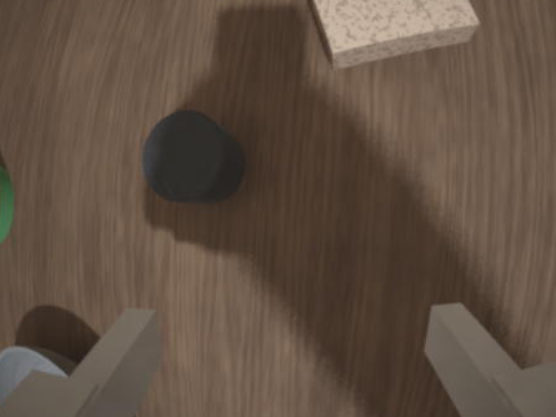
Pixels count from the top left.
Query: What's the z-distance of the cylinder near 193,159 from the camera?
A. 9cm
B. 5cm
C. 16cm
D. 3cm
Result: C
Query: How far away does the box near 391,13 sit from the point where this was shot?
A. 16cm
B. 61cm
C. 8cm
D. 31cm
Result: A
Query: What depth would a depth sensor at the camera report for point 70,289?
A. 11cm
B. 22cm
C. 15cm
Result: B
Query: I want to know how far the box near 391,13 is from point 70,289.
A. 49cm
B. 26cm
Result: B
